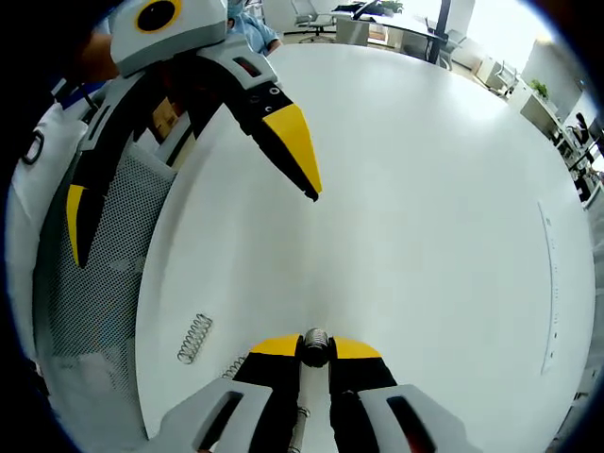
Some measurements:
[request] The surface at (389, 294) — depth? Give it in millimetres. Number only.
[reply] 152
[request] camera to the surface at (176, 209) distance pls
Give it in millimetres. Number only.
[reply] 190
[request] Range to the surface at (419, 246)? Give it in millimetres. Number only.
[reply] 162
